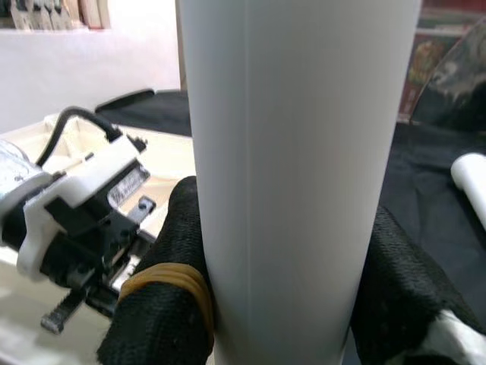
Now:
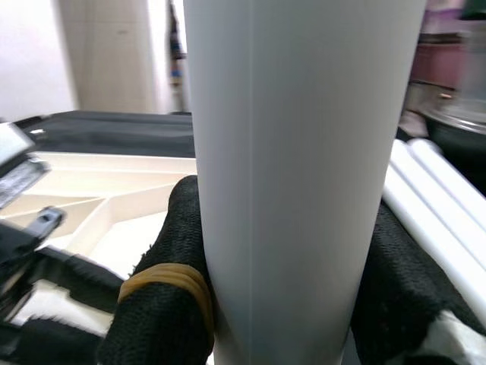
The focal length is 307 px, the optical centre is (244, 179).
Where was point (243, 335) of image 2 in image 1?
on the gripper
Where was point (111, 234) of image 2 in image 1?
hidden
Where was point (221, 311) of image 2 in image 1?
on the gripper
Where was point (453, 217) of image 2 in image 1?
out of view
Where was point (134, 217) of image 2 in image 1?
hidden
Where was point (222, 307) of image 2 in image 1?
on the gripper
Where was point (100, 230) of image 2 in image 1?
hidden
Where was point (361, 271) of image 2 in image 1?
on the gripper
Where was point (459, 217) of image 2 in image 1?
out of view
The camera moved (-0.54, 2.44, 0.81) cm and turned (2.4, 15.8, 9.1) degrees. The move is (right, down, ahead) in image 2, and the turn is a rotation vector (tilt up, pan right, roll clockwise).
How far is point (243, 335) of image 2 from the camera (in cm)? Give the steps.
Same point in image 1: it moves with the camera, so can't triangulate
Estimated depth ≈ 6.2 cm
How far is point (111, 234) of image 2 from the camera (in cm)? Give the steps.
Same point in image 1: hidden, so can't triangulate
Estimated depth ≈ 30.0 cm
